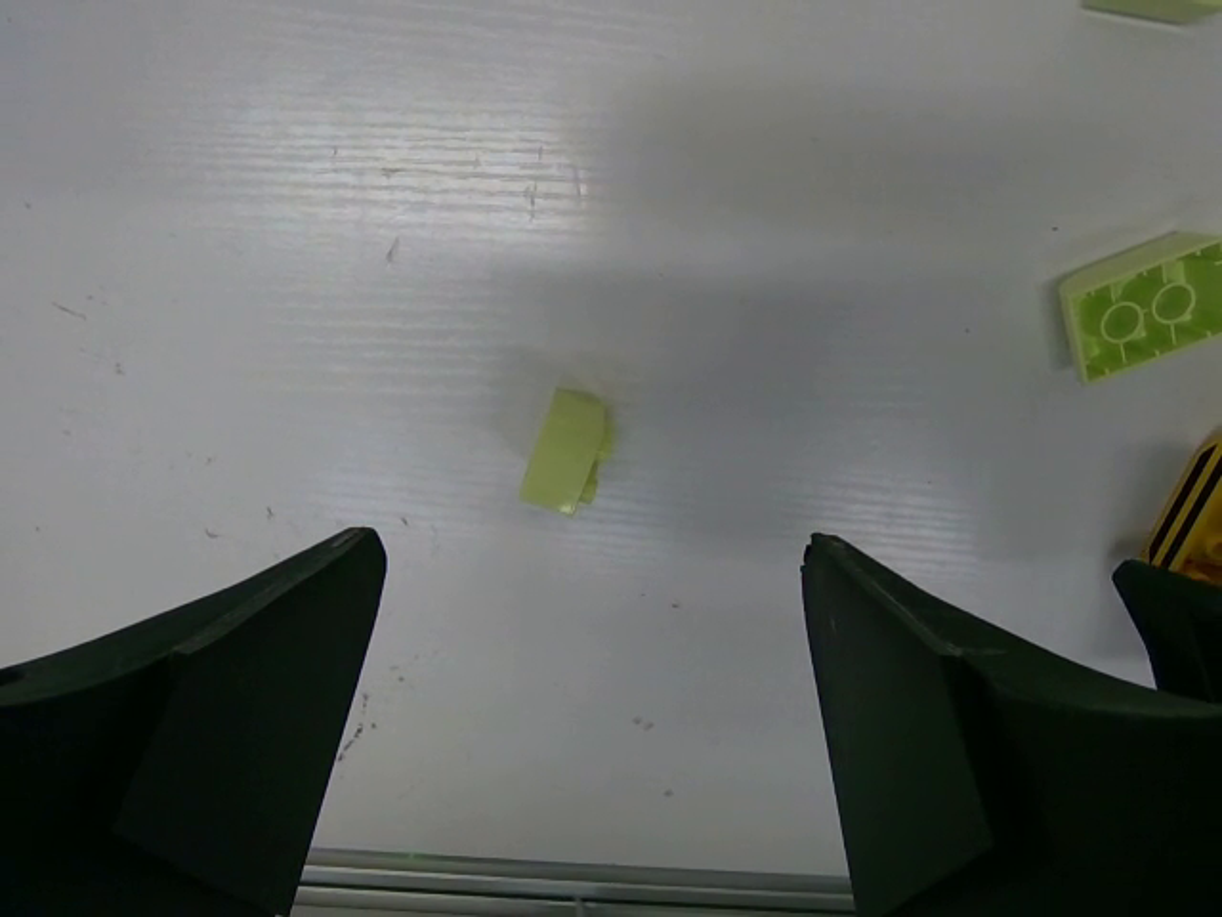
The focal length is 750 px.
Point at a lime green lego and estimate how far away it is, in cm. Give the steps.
Location: (1142, 304)
Edges: (1130, 251), (1167, 354)
Apparent size = sqrt((1167 - 1130)^2 + (354 - 251)^2) = 109 px
True size ≈ 3.5 cm
Depth = focal length * true size / apparent size = 750 * 3.5 / 109 = 24.1 cm
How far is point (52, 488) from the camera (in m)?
0.28
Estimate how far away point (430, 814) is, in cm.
33.7
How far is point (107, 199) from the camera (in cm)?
24.5
